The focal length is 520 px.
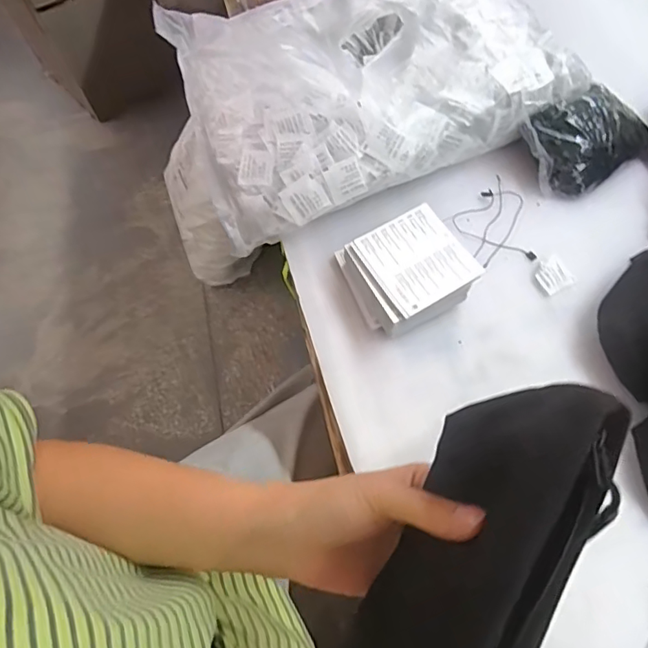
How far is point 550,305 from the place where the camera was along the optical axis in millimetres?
532

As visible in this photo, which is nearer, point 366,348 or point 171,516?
point 171,516

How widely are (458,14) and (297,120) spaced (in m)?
0.258

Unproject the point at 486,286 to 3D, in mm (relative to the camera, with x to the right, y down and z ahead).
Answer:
(173, -41, 546)

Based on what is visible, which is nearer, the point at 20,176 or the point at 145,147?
the point at 145,147

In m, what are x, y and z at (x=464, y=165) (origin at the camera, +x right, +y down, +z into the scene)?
(0.167, -0.189, 0.603)

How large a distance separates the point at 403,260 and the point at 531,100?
0.244 m

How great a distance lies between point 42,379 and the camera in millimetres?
1366

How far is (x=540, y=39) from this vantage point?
1.910 feet

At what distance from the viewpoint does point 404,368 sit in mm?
511

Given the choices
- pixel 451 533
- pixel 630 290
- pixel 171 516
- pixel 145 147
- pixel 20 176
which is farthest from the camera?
pixel 20 176

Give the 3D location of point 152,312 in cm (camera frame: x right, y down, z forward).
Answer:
(-47.2, -3.5, 145.4)

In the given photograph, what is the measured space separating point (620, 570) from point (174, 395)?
3.629 feet

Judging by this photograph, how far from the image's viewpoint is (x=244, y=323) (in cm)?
144.2

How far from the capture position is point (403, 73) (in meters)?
0.564

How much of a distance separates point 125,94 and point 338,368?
1.586m

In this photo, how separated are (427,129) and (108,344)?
112.9 cm

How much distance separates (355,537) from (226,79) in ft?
1.738

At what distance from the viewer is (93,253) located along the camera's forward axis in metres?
1.585

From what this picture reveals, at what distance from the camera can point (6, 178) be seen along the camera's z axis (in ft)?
6.148

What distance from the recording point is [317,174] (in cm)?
54.1

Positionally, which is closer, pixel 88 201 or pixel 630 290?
pixel 630 290

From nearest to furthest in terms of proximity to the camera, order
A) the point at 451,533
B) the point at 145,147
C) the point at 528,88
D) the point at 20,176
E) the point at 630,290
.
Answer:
1. the point at 451,533
2. the point at 630,290
3. the point at 528,88
4. the point at 145,147
5. the point at 20,176
